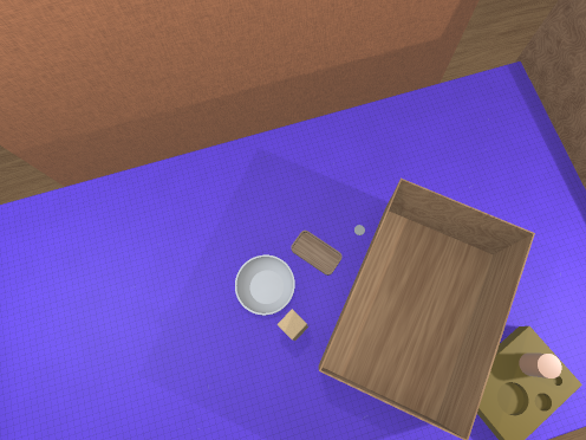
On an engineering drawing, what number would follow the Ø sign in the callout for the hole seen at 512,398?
approximately 0.053 m

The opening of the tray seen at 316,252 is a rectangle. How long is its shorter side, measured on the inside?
approximately 0.045 m

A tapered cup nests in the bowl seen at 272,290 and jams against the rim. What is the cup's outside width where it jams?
approximately 0.104 m

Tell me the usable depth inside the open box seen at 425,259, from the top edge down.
approximately 0.164 m

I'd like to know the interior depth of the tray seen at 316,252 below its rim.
approximately 0.008 m

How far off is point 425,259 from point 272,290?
approximately 0.304 m

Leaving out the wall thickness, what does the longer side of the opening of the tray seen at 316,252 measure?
approximately 0.089 m

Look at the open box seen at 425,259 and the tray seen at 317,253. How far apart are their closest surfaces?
approximately 0.040 m

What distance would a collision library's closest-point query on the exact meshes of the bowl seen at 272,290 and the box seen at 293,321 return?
approximately 0.020 m

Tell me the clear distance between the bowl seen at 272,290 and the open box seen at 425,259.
approximately 0.094 m

